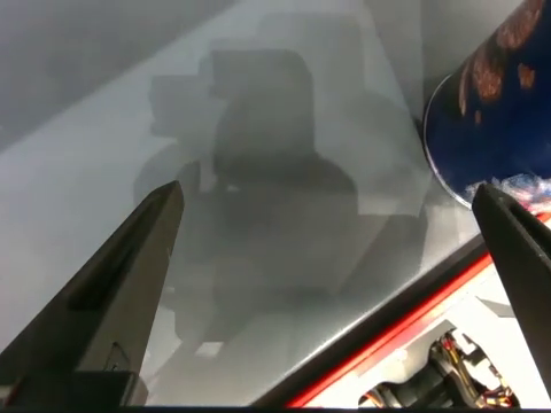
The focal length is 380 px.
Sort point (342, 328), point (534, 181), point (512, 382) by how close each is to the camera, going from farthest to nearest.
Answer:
point (512, 382) > point (342, 328) > point (534, 181)

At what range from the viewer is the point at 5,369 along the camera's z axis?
6.9 cm

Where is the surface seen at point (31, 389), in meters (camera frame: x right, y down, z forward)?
(-0.041, 0.031, 0.066)

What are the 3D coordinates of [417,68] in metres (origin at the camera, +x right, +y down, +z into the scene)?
(0.060, -0.059, 0.158)

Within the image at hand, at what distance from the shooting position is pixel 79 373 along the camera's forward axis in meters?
0.07

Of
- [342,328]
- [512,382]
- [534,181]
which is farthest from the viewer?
[512,382]

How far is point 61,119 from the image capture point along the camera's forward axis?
0.540 feet

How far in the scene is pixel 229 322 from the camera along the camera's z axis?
0.15 meters

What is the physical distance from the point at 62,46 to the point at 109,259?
0.12 m

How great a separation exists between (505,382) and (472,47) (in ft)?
3.15

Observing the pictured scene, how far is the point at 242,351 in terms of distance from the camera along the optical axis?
14.7 centimetres

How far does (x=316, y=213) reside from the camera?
0.15 meters

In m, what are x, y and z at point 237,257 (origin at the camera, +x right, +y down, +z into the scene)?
(-0.015, 0.021, 0.152)

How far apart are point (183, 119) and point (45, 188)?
0.06 metres

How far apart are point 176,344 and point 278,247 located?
0.180ft

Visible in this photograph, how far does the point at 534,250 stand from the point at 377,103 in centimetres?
8.9

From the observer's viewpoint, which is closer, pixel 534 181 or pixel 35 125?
pixel 534 181

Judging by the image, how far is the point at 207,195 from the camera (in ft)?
0.51

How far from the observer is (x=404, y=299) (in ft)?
0.48

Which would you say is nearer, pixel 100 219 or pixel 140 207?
pixel 140 207

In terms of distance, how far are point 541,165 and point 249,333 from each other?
114mm

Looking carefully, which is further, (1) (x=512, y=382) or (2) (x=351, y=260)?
(1) (x=512, y=382)

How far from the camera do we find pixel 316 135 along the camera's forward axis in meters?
0.16
